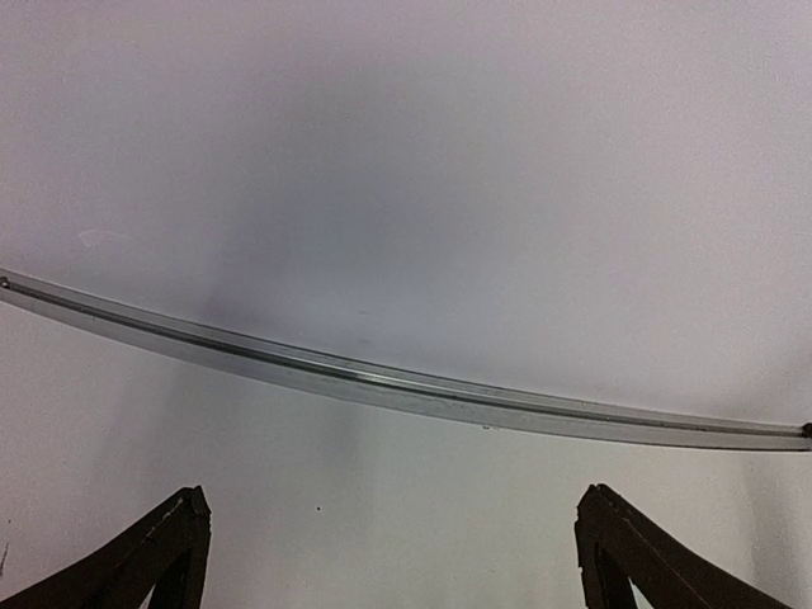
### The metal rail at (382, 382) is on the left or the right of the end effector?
left

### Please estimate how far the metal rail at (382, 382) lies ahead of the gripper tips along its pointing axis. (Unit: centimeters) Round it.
22

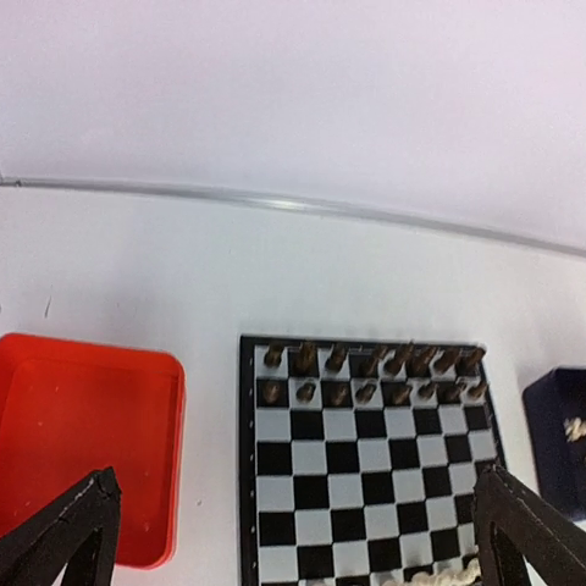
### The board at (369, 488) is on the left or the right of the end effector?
right

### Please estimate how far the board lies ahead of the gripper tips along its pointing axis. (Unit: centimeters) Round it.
17

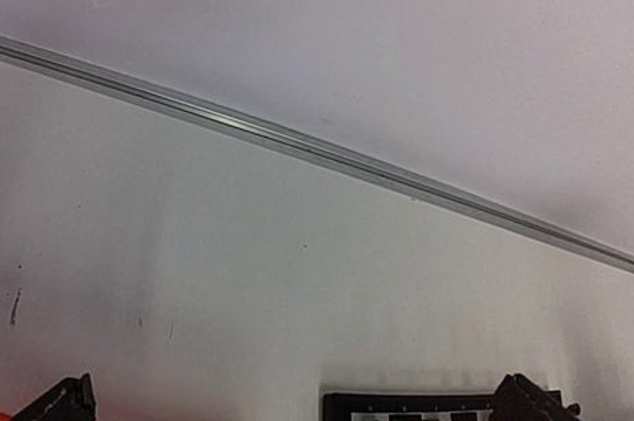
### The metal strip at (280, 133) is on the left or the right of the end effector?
left

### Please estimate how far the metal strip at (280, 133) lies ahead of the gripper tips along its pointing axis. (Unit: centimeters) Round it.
35

